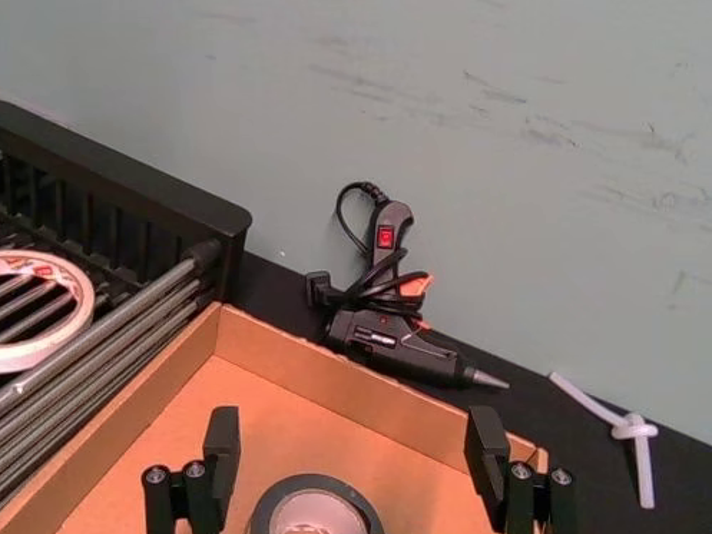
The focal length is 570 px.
<question>how far past the roll near column 314, row 517 is the point at column 149, row 99, depth-wise
Options: 0.168 m | 0.112 m</question>
<answer>0.168 m</answer>
<question>Need to know the nearer one: the point at column 88, row 126 or the point at column 539, row 79.
Options: the point at column 88, row 126 | the point at column 539, row 79</question>
<answer>the point at column 539, row 79</answer>
<question>Depth to the point at column 668, row 288, please.
Options: 0.353 m | 0.194 m</question>
<answer>0.353 m</answer>
<question>Can you tell me whether the point at column 643, row 435 or the point at column 115, row 465 is closer to the camera?
Options: the point at column 643, row 435 | the point at column 115, row 465</question>
<answer>the point at column 115, row 465</answer>
<question>Estimate how far from the lens the point at column 119, row 382 is.
Options: 0.139 m | 0.268 m</question>
<answer>0.268 m</answer>
